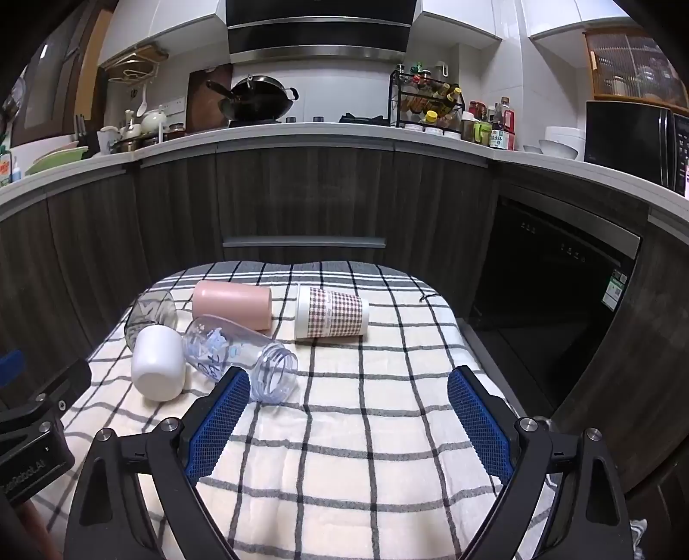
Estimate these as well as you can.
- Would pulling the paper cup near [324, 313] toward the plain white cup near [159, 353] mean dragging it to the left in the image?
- Yes.
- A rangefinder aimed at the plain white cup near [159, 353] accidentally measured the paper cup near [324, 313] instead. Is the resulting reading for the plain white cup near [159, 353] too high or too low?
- Too high.
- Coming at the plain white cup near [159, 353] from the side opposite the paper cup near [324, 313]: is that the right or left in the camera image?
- Left.
